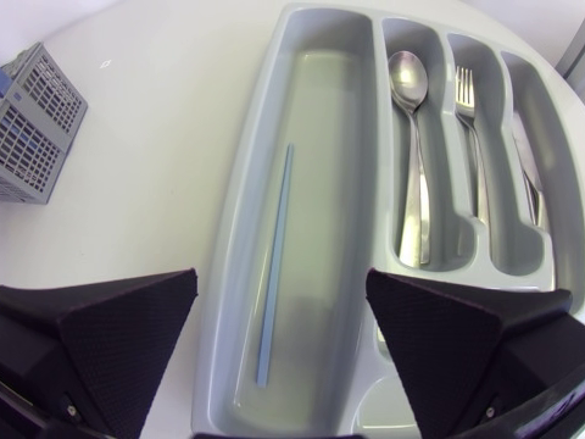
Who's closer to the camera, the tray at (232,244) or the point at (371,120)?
tray at (232,244)
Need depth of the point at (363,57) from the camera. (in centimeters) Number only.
22.1
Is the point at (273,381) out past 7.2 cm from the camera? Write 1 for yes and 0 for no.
1
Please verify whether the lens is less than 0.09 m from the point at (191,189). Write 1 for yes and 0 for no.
0
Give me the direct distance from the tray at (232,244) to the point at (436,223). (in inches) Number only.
5.5
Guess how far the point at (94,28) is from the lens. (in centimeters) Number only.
36.0
